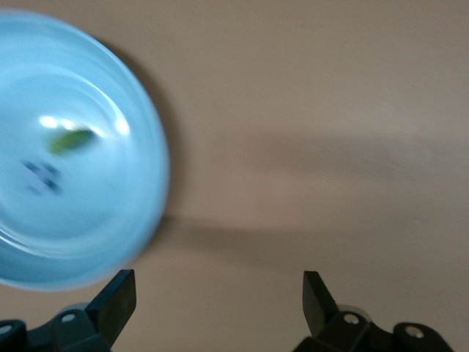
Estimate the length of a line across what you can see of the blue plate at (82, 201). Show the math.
Physical size ~ 18.2 cm
Edges: (84, 33), (84, 284)
Size in the image = 284 - 33 = 251 px
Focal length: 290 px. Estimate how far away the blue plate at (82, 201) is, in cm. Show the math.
Depth = focal length * physical size / size in the image = 290 * 18.2 / 251 = 21.0 cm
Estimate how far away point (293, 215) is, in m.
0.23
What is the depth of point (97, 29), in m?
0.21
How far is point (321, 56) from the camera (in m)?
0.21
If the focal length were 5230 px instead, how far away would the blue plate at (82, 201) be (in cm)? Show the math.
Depth = focal length * physical size / size in the image = 5230 * 18.2 / 251 = 379.2 cm
